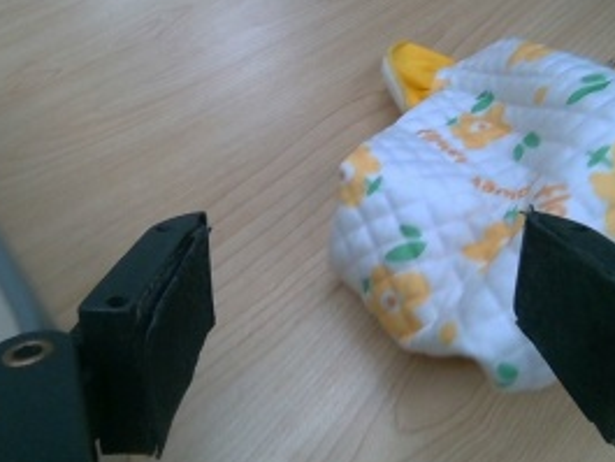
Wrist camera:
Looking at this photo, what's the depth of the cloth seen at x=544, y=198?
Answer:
17.2 centimeters
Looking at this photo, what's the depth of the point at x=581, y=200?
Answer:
16.4 centimeters
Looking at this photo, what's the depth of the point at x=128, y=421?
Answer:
7.1 centimeters
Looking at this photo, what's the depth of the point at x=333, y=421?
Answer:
18.9 centimeters
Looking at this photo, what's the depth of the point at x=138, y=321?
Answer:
6.9 centimeters
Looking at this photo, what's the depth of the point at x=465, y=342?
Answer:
16.5 centimeters
